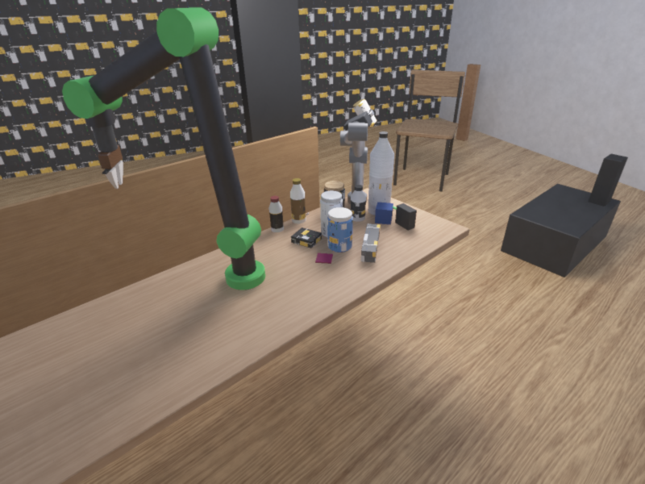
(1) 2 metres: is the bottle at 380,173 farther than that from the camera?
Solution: No
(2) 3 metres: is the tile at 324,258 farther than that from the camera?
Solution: No
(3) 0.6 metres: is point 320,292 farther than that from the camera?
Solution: Yes
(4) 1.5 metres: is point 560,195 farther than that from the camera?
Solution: Yes
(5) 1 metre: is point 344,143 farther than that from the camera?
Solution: Yes
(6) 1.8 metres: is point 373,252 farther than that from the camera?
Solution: No
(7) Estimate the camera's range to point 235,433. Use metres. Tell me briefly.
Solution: About 1.44 metres from the camera.
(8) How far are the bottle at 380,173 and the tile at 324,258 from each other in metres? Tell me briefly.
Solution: Roughly 0.40 metres in a straight line.
